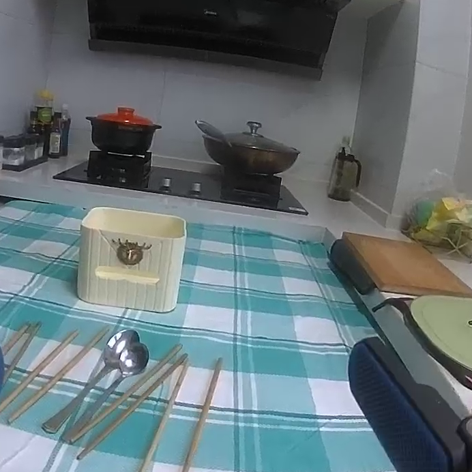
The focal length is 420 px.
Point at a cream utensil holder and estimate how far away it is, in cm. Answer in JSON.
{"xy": [130, 252], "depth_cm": 60.1}
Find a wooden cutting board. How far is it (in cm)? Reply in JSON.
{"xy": [399, 267], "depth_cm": 71.9}
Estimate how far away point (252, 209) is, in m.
1.112
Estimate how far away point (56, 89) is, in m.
1.576
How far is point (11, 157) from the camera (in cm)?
120.8
